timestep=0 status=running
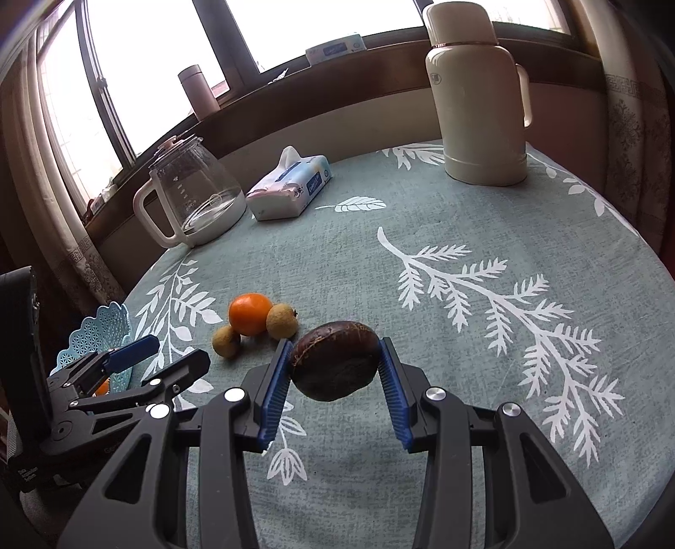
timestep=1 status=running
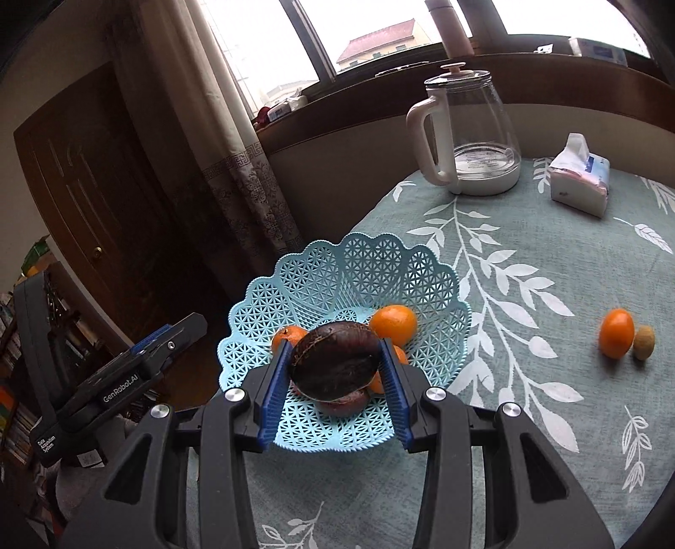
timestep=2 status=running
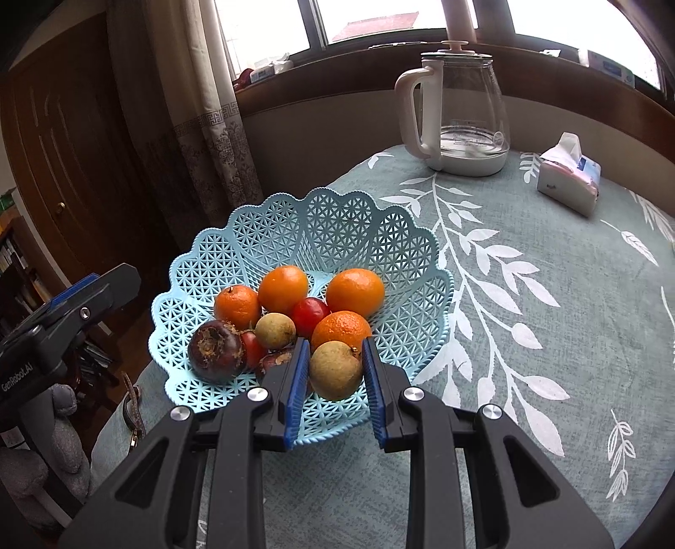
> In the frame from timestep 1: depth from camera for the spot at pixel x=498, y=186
32.3 cm
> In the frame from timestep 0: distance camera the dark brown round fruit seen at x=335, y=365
10.0 cm
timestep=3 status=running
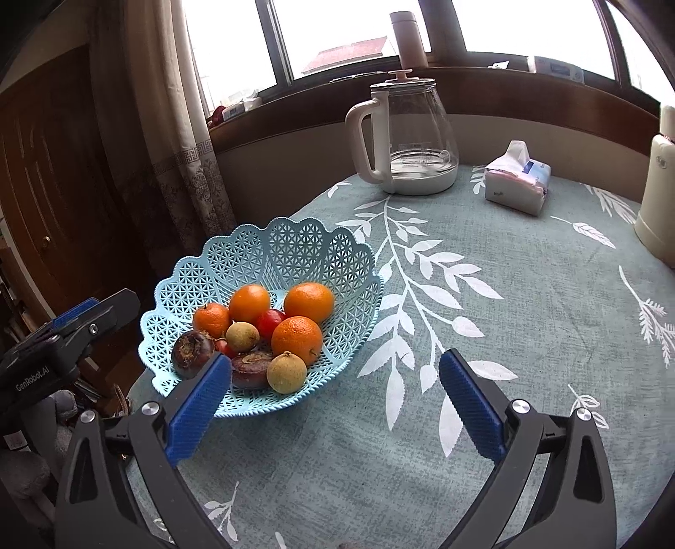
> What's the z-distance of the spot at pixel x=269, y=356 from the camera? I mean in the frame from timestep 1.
24.2 cm
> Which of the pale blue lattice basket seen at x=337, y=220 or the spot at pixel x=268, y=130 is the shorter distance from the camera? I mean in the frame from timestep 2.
The pale blue lattice basket seen at x=337, y=220
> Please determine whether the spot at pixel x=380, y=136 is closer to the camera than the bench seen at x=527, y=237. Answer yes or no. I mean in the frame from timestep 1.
No
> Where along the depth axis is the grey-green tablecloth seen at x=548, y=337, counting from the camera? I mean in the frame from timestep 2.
14.6 cm
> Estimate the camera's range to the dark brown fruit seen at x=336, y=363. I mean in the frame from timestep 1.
10.0 cm
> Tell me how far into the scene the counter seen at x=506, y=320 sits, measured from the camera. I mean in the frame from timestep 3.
18.6 cm
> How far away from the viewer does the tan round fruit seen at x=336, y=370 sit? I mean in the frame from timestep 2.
10.4 cm
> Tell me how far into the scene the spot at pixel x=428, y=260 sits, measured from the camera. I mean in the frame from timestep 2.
17.7 cm
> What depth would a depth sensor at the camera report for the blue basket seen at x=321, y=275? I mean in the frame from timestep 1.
29.2 cm
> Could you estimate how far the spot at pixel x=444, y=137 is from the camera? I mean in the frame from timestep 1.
31.2 cm
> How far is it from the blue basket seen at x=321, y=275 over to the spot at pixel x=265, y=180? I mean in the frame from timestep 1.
72.0 cm
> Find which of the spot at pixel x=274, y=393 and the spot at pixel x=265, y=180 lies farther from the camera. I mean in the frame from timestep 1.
The spot at pixel x=265, y=180
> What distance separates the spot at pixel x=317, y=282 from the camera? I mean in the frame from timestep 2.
23.3 cm
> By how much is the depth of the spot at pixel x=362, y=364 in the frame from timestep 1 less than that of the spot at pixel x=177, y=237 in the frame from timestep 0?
31.7 cm
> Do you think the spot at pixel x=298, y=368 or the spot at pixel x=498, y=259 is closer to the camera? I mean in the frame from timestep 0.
The spot at pixel x=298, y=368
